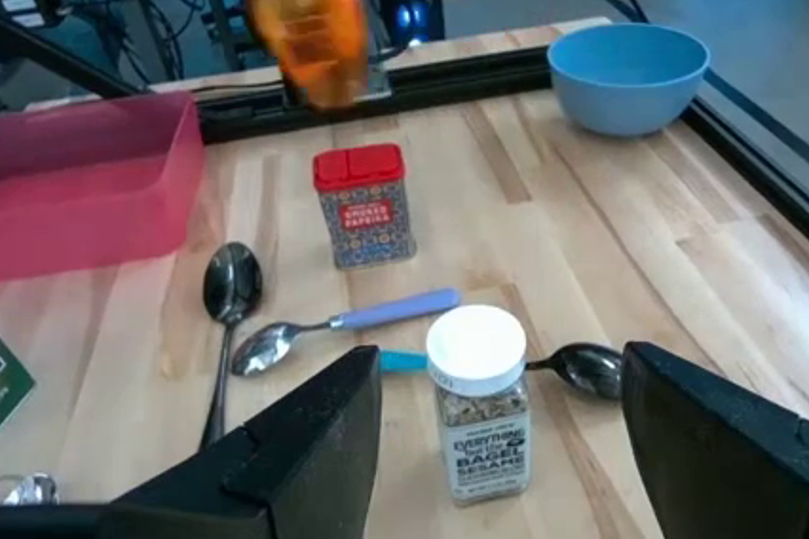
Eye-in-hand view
(1) To slide the container at (86, 162) away from the centre of the photo, which side of it should I push, right or left?
Solution: right
(2) Splitting the image down the middle, would the right piece hold more or less of the container at (86, 162) than the left piece?
Solution: less
